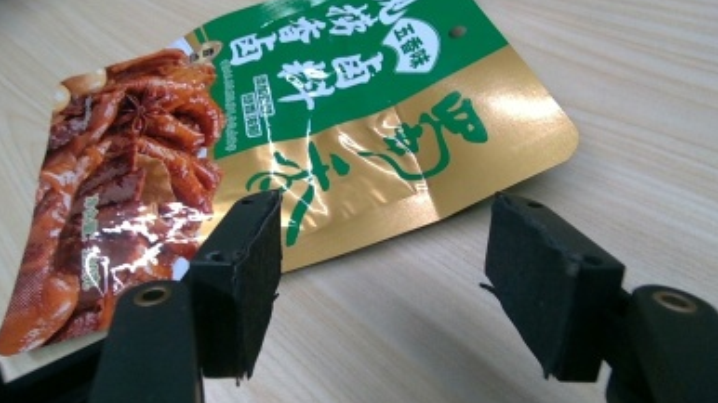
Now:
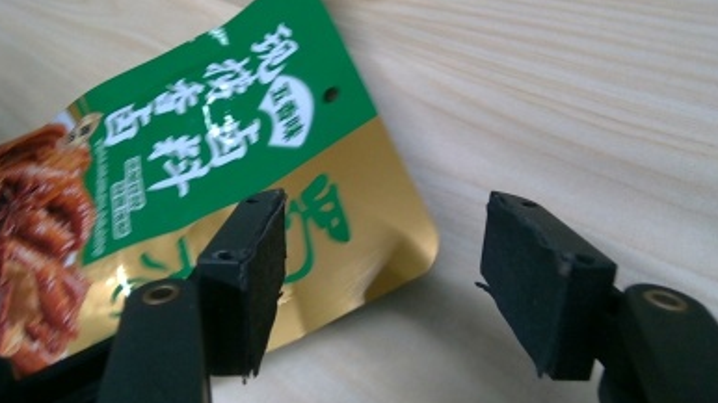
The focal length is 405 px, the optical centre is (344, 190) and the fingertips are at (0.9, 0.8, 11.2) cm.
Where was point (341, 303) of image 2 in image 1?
[475, 192]
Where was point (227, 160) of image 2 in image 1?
[352, 84]
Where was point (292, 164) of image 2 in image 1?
[421, 85]
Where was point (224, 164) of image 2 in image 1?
[349, 86]
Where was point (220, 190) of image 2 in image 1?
[347, 106]
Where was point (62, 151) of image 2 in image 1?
[187, 67]
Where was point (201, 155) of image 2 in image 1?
[327, 78]
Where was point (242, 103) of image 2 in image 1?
[364, 39]
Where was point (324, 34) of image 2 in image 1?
out of view
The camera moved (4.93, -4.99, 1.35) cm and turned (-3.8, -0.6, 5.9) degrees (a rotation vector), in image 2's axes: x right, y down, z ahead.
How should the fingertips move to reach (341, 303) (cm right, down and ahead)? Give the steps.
Match in image 1: (475, 192)
Lens distortion: small
Without the rotation = (475, 192) rotated by (3.8, 0.6, -5.9) degrees = (478, 151)
Disparity in y = 151 - 303 = -152 px
Pixels from centre = 151 - 190 = -39 px
Depth = (focal length * move down - pixels from centre * move ahead) / disparity = (405 * (-4.99) - (-39) * 1.35) / (-152) = (-2020.95 - (-52.65)) / (-152) = -1968.3 / (-152) = 12.9 cm
Right of the camera = (x - centre x) * depth / focal length = (341 - 344) * 12.9 / 405 = -0.1 cm
Down from the camera = (y - centre y) * depth / focal length = (303 - 190) * 12.9 / 405 = 3.6 cm
Offset = (right, down, depth) - fingertips = (-0.1, 3.6, 12.9) - (0.9, 0.8, 11.2) = (-1.0, 2.8, 1.7) cm
Would closing now pinch that exact spot? no
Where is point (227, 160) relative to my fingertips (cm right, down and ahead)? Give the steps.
Match in image 1: (352, 84)
Lens distortion: small
Without the rotation = (352, 84) rotated by (3.8, 0.6, -5.9) degrees = (344, 54)
Disparity in x = 344 - 227 = 117 px
Pixels from centre = 344 - 344 = 0 px
Depth = (focal length * move right - pixels from centre * move ahead) / disparity = (405 * 4.93 - 0 * 1.35) / 117 = (1996.65 - 0) / 117 = 1996.65 / 117 = 17.1 cm
Right of the camera = (x - centre x) * depth / focal length = (227 - 344) * 17.1 / 405 = -4.9 cm
Down from the camera = (y - centre y) * depth / focal length = (160 - 190) * 17.1 / 405 = -1.3 cm
Offset = (right, down, depth) - fingertips = (-4.9, -1.3, 17.1) - (0.9, 0.8, 11.2) = (-5.8, -2.1, 5.9) cm
Would closing now pinch that exact spot? no
